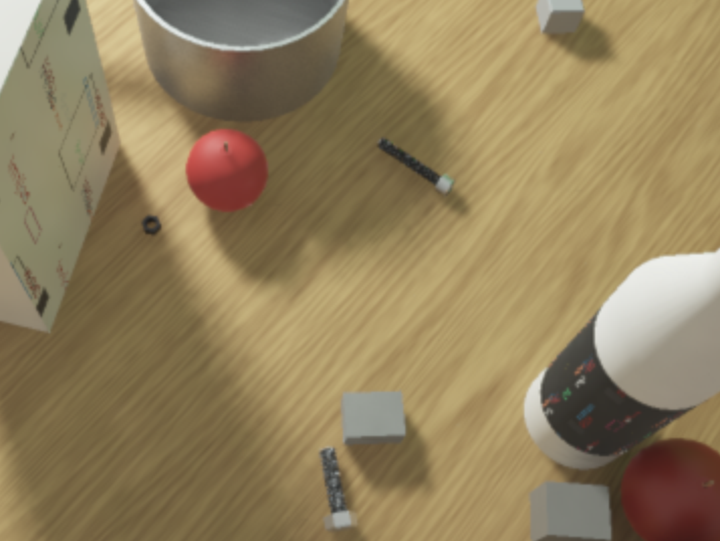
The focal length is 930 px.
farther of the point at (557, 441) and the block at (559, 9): block at (559, 9)
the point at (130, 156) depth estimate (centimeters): 72
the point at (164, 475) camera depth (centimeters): 62
